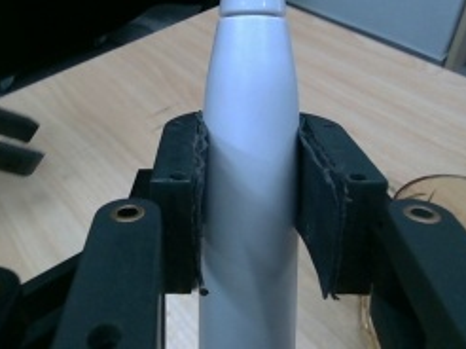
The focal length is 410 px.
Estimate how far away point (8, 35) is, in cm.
127.7
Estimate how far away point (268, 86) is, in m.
0.094
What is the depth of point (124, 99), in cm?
44.9
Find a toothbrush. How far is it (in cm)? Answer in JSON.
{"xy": [249, 84], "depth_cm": 9.4}
